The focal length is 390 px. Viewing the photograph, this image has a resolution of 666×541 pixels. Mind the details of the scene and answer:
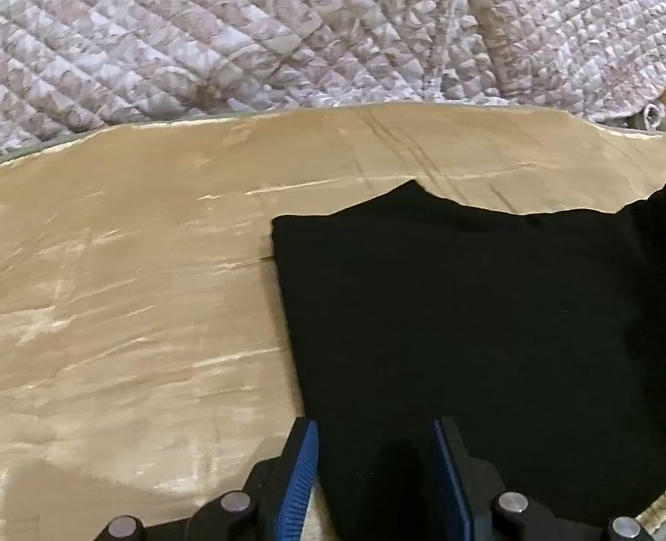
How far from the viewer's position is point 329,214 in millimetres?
239

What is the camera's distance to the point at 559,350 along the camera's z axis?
0.540ft

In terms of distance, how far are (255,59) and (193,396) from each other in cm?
38.4

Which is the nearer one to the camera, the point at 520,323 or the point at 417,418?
the point at 417,418

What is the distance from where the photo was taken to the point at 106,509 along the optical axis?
0.348 feet

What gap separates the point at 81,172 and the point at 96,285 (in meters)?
0.17

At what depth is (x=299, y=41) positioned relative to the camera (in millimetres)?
398

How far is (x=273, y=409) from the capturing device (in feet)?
0.47

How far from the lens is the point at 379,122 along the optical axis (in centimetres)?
37.4

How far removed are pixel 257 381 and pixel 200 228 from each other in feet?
0.39

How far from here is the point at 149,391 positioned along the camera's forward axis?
0.481ft

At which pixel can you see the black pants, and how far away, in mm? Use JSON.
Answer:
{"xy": [472, 297], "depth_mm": 186}

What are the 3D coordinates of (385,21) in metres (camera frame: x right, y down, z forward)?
(0.056, -0.319, 0.417)

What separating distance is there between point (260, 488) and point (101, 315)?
0.482ft

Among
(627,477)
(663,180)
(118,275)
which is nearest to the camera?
(627,477)

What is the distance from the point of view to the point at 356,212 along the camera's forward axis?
241mm

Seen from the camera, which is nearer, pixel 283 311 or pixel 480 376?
pixel 480 376

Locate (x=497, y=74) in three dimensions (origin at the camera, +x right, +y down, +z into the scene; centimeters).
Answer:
(23.7, -30.7, 49.8)

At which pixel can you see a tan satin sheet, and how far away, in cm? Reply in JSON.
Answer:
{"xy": [94, 303], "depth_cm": 18.3}

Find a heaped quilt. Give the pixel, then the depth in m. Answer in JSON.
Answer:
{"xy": [220, 7], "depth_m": 0.353}
